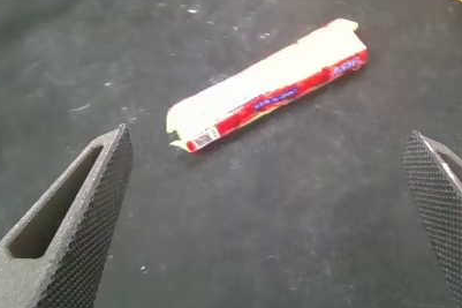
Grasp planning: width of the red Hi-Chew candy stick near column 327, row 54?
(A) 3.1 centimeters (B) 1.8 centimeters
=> A
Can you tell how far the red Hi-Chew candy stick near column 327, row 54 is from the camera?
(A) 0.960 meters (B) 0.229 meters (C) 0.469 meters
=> B
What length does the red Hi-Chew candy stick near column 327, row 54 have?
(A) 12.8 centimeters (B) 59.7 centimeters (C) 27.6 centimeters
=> A
